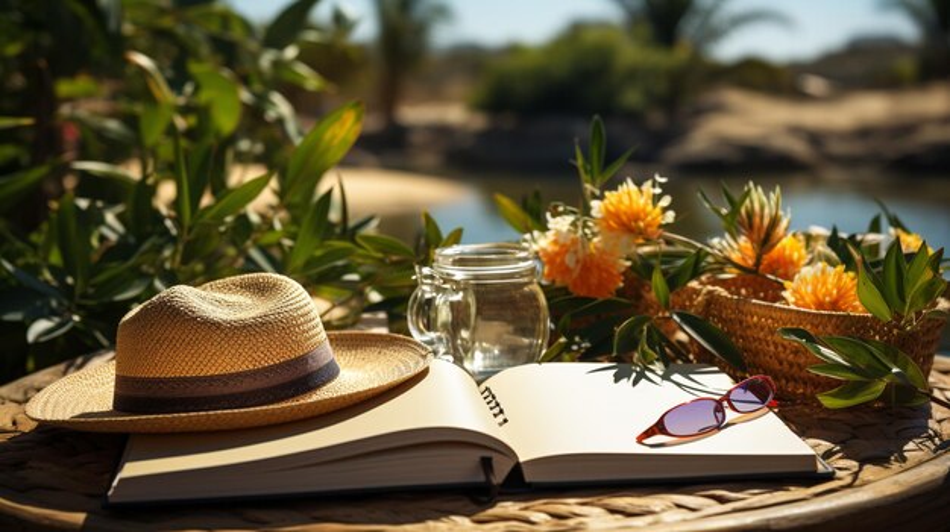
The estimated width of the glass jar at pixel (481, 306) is 11.5 centimetres.
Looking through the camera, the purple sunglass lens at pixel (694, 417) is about 116.7 centimetres away.
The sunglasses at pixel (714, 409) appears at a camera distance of 118.0 centimetres.
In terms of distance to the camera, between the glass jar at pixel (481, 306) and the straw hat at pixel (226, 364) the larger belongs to the glass jar.
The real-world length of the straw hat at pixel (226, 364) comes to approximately 30.7 centimetres.
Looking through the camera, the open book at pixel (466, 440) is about 108.8 centimetres away.
